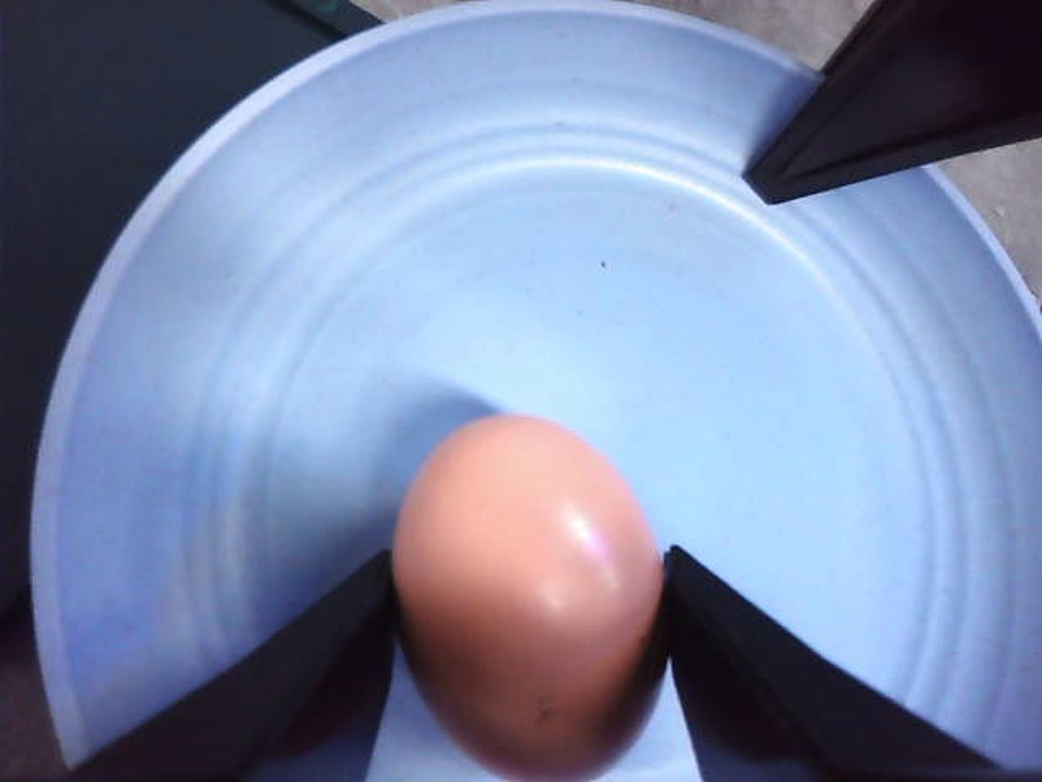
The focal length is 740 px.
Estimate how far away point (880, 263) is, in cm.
18.1
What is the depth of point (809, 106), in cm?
15.8
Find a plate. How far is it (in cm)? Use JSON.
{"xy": [482, 210], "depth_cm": 16.9}
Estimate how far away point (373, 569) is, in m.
0.12
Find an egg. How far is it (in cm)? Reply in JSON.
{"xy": [526, 562], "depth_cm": 9.9}
